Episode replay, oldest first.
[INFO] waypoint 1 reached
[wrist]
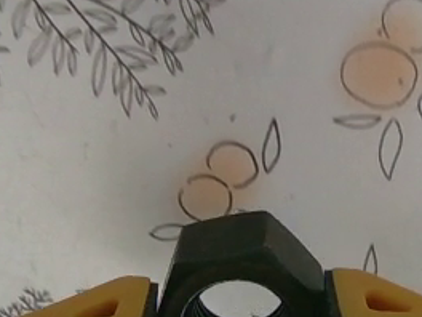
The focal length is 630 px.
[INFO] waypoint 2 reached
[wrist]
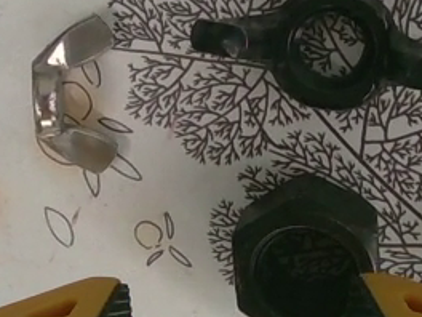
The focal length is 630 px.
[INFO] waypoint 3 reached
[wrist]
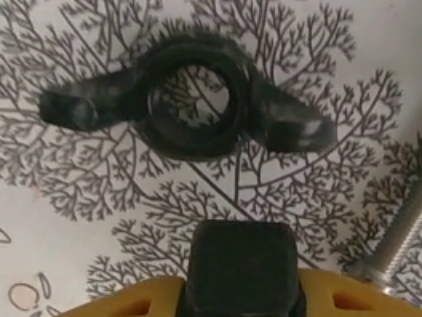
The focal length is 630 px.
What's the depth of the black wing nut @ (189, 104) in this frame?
4.0 in
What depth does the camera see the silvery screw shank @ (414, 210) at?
3.9 in
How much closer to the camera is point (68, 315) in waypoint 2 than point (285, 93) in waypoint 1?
1.0 in
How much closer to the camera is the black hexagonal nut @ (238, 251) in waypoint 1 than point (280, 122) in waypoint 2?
0.8 in
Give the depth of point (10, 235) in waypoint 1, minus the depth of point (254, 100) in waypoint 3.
1.0 in
